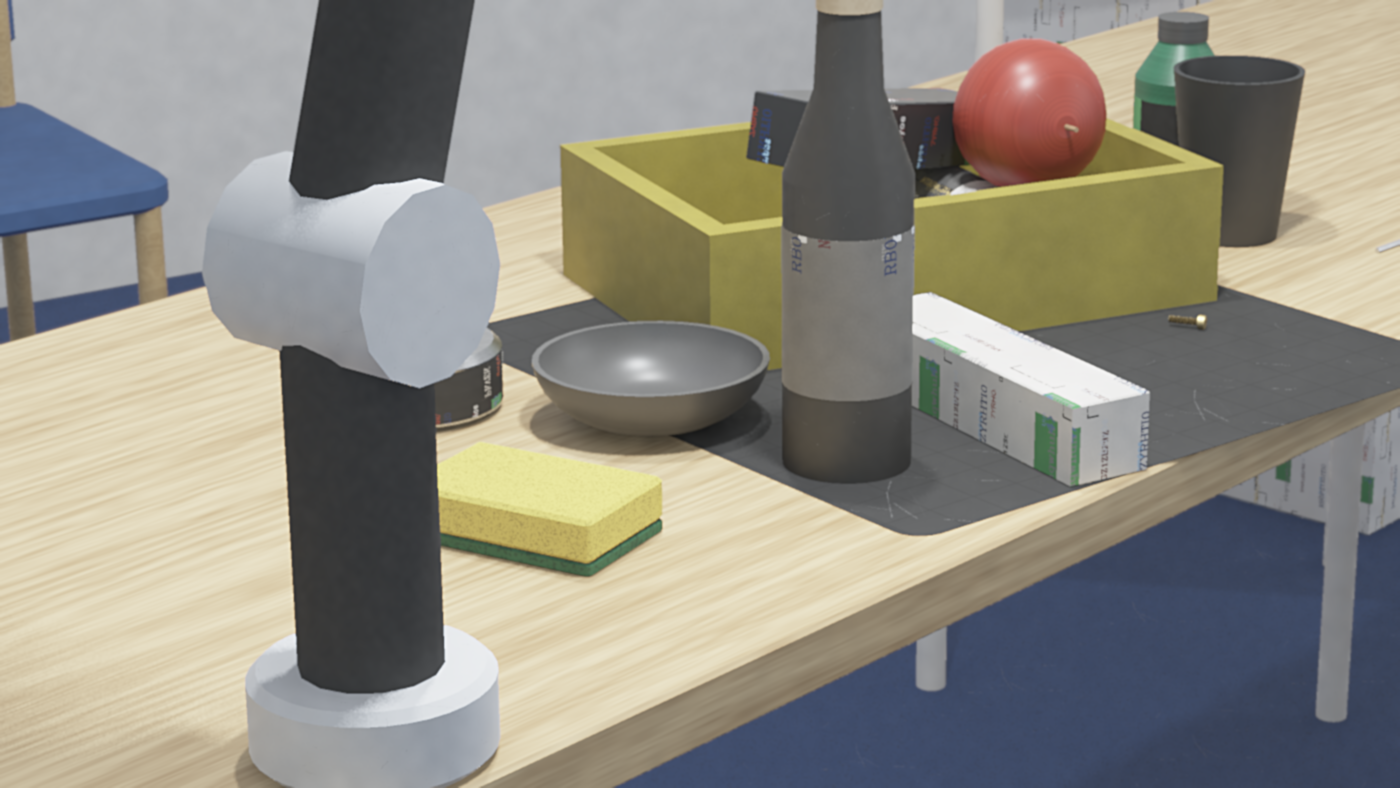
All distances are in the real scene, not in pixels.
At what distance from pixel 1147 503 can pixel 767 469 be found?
6.93 inches

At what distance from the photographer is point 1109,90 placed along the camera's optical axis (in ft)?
6.939

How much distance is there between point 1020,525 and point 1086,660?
5.571 feet

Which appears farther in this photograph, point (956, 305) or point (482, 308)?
point (956, 305)

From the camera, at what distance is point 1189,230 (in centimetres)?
163.5

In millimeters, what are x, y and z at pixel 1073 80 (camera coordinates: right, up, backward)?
(199, 167, -1632)

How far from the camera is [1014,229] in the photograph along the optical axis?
1589 mm

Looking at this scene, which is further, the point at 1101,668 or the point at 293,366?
the point at 1101,668

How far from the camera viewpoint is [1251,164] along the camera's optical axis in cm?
172.8

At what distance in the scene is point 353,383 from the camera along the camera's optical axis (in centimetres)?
106.6

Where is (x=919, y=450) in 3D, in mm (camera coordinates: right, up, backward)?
(103, -27, -1439)

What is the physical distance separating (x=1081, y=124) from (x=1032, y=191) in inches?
2.71

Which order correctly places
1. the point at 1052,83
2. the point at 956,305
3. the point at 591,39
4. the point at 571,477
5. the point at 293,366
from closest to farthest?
the point at 293,366
the point at 571,477
the point at 956,305
the point at 1052,83
the point at 591,39

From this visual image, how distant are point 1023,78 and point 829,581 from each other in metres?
0.433

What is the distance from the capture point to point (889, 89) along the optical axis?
1698 mm

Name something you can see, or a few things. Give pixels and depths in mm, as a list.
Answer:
- bolt (1190, 321): 1607 mm
- sponge (545, 508): 1303 mm

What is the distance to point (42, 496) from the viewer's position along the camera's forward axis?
4.574 feet

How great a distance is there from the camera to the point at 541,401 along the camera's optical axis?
1511 mm
